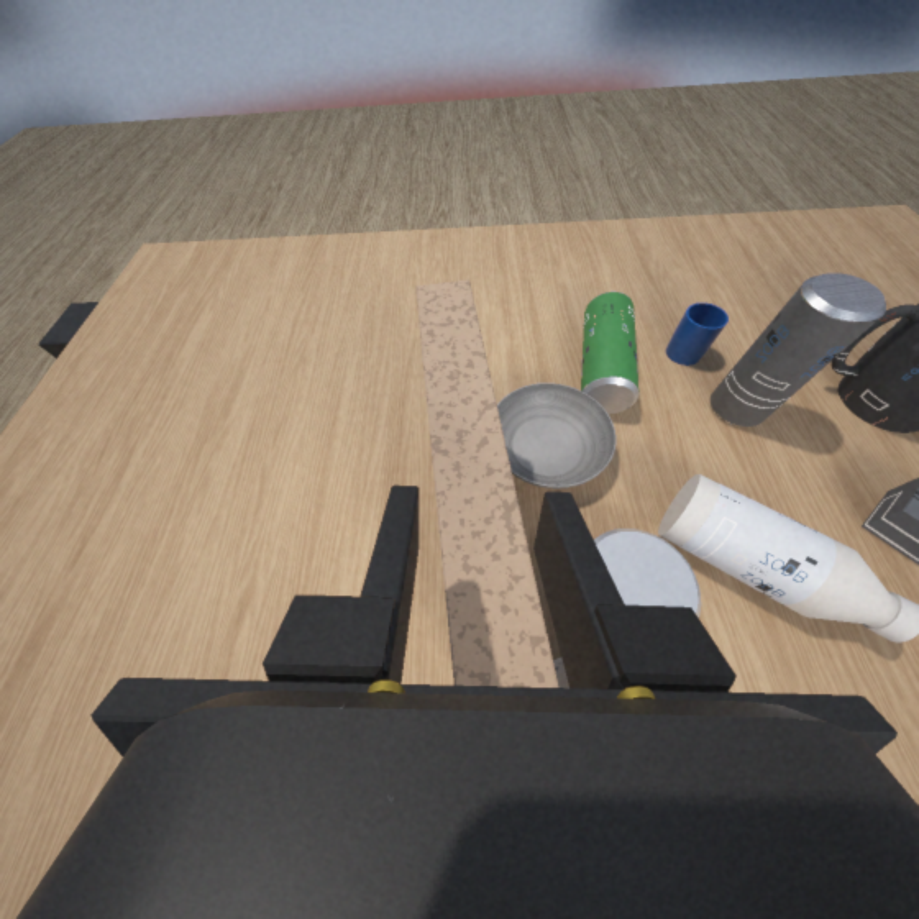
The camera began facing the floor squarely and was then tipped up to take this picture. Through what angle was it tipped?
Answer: 30 deg
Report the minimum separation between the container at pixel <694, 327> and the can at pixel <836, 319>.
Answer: 38 mm
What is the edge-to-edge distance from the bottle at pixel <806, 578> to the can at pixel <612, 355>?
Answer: 89 mm
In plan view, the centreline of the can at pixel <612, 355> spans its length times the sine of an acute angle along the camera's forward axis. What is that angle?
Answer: 79 deg
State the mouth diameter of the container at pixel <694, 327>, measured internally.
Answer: 36 mm
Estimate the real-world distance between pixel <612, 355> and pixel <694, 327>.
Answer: 99 mm
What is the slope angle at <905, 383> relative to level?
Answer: 86 deg
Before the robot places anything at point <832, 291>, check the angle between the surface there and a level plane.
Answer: 0 deg
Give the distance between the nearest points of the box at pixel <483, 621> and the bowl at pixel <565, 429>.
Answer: 11 mm
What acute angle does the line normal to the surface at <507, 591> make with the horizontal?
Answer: 90 deg
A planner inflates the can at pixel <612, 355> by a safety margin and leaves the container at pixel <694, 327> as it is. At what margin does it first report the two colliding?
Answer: 43 mm
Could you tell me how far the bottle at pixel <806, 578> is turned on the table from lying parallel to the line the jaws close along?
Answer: 34 deg
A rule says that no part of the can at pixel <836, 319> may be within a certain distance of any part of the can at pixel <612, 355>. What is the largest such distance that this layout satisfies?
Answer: 81 mm
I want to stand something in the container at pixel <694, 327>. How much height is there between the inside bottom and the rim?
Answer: 49 mm
